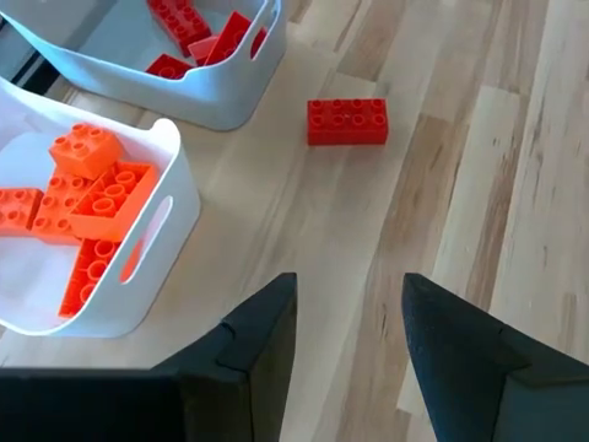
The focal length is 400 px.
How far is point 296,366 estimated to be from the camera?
0.261 meters

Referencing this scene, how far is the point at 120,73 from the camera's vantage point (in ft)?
0.982

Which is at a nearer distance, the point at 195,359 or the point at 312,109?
the point at 195,359

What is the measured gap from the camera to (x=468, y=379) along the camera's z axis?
0.228 ft

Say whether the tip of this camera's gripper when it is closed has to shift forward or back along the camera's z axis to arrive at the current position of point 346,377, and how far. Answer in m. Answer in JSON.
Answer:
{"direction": "forward", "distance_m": 0.147}

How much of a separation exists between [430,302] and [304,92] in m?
0.292

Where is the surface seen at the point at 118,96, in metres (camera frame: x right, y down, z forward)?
(-0.147, -0.104, 0.342)

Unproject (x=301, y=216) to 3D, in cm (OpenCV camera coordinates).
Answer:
(0.6, -0.3, 30.1)

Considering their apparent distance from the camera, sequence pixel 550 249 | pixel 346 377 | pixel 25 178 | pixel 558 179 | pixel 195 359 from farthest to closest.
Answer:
1. pixel 25 178
2. pixel 558 179
3. pixel 550 249
4. pixel 346 377
5. pixel 195 359

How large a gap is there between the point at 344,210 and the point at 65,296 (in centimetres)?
19.8

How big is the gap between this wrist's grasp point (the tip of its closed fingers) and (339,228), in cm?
18.9

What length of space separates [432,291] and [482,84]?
0.313 metres

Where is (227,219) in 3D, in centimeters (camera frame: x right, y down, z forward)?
(-5.0, -0.1, 30.4)

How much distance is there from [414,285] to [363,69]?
29.7 centimetres

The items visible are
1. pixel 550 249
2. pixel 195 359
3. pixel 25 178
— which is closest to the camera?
pixel 195 359

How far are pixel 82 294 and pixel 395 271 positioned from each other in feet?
0.685

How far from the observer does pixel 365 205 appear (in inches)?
11.87

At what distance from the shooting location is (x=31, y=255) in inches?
11.69

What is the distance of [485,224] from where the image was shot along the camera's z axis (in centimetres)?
28.9

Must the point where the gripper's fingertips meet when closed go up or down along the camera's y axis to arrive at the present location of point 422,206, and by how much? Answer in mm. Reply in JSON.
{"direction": "up", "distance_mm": 31}

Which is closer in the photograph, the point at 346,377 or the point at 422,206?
the point at 346,377

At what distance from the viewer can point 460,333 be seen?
0.071 meters

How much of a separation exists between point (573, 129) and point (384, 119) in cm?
16.3

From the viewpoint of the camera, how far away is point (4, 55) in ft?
1.166

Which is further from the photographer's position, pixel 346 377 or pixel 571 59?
pixel 571 59

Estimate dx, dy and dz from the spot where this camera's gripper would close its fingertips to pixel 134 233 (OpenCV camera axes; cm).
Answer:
(-10.3, -1.3, 11.0)

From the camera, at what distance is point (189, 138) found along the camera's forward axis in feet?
1.098
